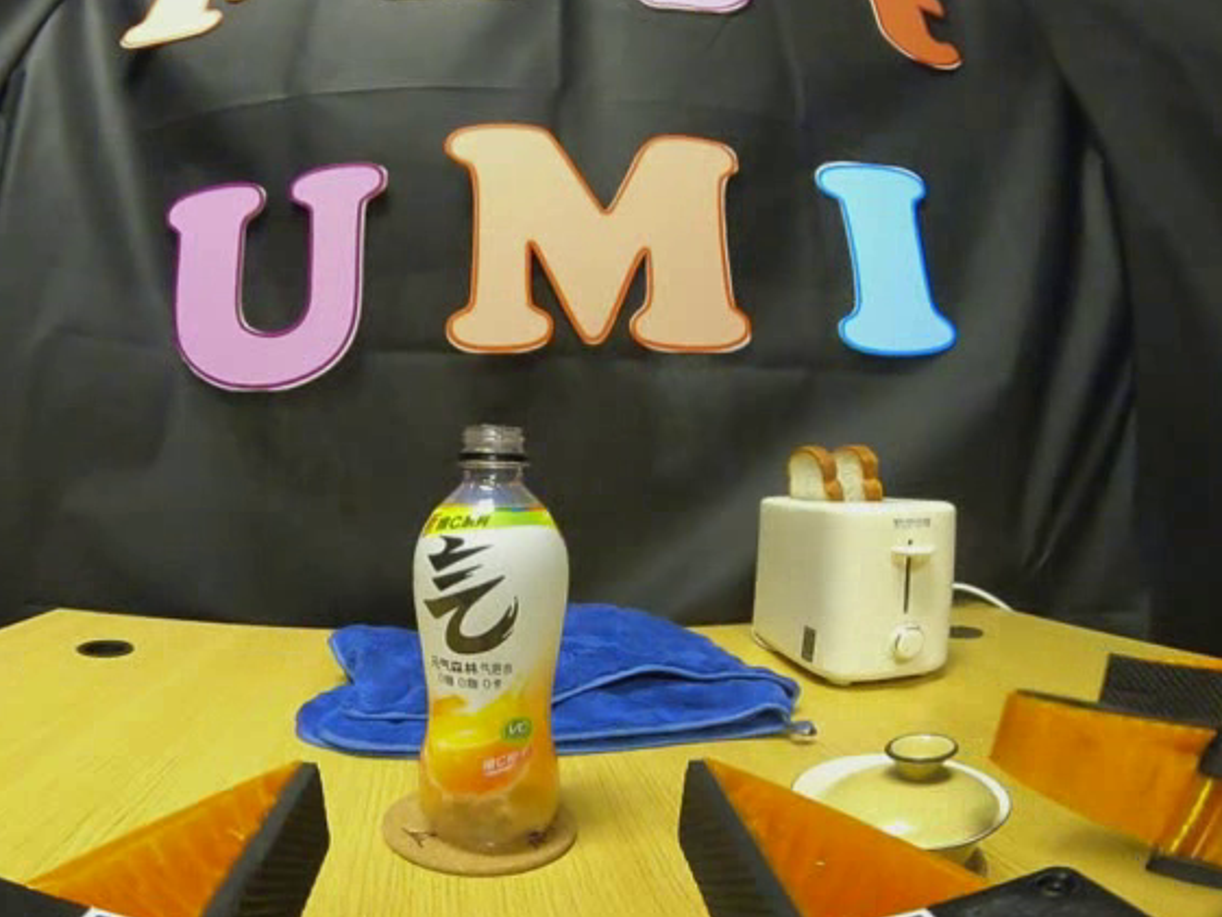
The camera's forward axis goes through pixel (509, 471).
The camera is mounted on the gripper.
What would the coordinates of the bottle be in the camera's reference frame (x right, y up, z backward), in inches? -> (-0.3, -1.0, -9.4)
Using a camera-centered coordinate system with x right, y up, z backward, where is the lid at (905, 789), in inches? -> (5.5, -5.0, -7.7)
